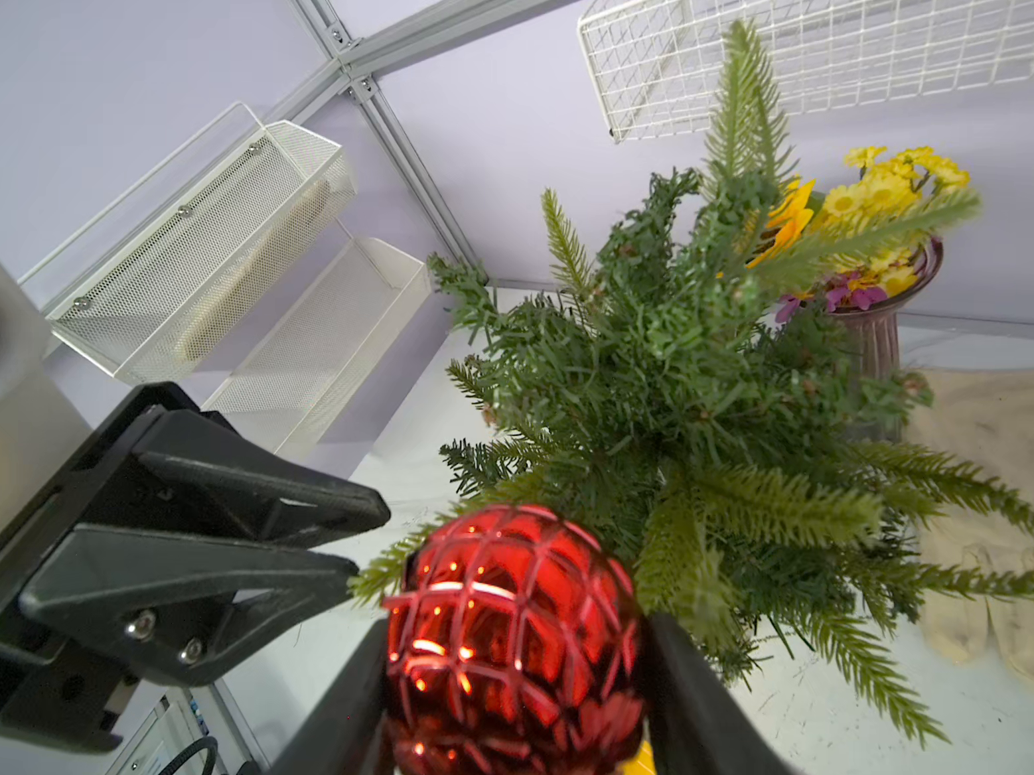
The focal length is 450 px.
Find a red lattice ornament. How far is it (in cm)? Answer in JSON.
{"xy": [512, 698], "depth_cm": 6.5}
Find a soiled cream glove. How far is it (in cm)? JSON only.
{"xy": [1029, 424], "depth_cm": 38.2}
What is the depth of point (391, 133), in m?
0.713
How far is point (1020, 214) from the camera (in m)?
0.388
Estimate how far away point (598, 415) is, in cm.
16.5
